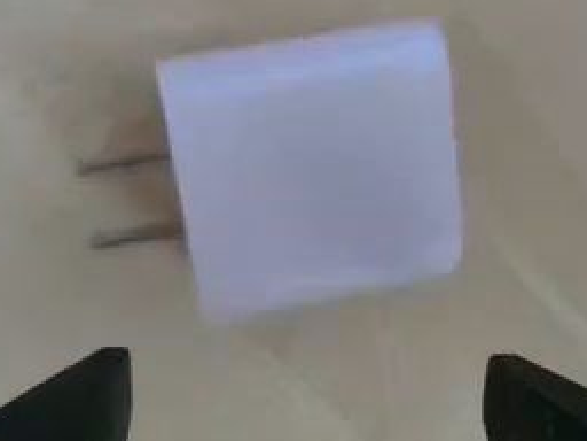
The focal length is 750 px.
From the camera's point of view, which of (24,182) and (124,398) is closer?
(124,398)

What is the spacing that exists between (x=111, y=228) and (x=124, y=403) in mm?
43

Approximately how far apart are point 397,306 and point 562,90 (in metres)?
0.05

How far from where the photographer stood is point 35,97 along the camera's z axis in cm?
12.8

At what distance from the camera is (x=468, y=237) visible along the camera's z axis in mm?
151

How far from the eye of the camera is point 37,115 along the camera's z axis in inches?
5.07

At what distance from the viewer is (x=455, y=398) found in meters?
0.16

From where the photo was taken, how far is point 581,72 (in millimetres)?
148

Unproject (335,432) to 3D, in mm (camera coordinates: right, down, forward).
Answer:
(9, 45, 155)

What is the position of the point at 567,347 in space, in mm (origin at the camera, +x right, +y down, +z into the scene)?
(58, 27, 162)

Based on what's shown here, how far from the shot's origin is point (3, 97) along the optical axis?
127mm

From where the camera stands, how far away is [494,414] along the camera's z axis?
0.344 feet

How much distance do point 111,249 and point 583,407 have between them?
3.36 inches

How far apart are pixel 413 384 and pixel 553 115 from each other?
0.06m

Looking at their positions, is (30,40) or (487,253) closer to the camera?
(30,40)

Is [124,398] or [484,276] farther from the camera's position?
[484,276]

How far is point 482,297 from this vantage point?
15.5cm
